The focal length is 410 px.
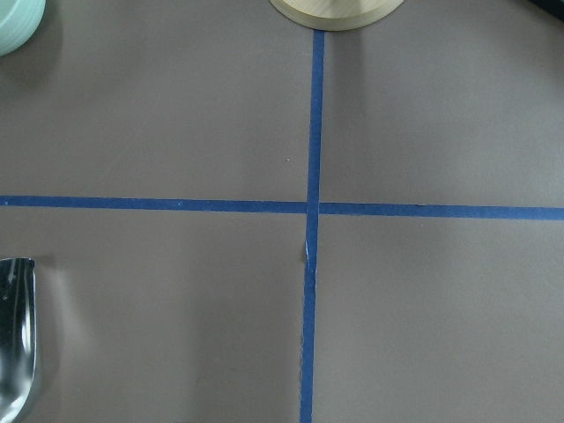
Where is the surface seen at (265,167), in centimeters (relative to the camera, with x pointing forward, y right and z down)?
(35.7, -1.5, -3.7)

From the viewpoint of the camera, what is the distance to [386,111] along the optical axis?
13.75 inches

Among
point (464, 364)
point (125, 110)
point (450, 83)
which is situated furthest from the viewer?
point (125, 110)

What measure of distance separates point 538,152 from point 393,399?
23.3cm

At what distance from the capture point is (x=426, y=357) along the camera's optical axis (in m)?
0.33

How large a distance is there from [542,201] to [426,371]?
0.17 metres

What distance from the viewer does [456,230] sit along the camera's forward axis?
33.4 cm

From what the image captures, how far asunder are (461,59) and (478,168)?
0.312 ft

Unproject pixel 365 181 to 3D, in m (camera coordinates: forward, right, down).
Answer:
(0.346, 0.070, -0.024)

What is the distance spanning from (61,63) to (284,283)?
0.975ft

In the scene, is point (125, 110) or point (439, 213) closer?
point (439, 213)

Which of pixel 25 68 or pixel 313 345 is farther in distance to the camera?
pixel 25 68

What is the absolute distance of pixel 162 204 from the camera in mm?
365

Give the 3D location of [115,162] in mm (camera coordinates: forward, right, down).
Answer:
(374, -154, -44)

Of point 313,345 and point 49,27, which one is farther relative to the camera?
point 49,27

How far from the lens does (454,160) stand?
0.34 meters

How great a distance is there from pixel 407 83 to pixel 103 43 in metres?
0.28

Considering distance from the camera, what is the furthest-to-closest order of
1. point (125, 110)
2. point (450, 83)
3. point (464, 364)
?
1. point (125, 110)
2. point (450, 83)
3. point (464, 364)

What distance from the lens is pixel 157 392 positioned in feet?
1.15

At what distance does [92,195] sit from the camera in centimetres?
37.3

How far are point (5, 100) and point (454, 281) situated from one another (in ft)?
1.45

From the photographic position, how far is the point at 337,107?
354 mm

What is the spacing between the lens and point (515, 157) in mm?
334
